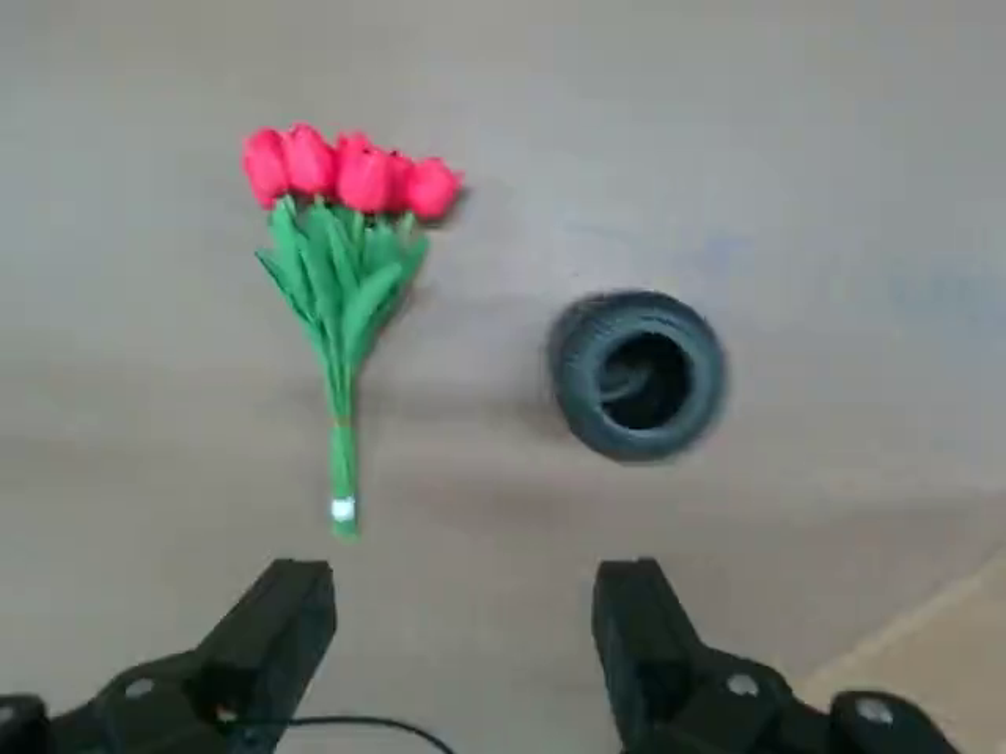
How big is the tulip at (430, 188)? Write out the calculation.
Physical size ~ 4.0 cm
Opposite edges: (414, 211), (446, 167)
Apparent size = sqrt((446 - 414)**2 + (211 - 167)**2) = 54 px
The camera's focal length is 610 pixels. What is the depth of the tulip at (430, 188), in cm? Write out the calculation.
Distance from the camera = focal length * physical size / apparent size = 610 * 4.0 / 54 = 45.2 cm
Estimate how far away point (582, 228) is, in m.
0.499
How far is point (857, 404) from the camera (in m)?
0.510
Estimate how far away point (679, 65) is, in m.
0.479
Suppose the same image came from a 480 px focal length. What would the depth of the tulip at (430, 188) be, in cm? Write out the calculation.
Distance from the camera = focal length * physical size / apparent size = 480 * 4.0 / 54 = 35.6 cm
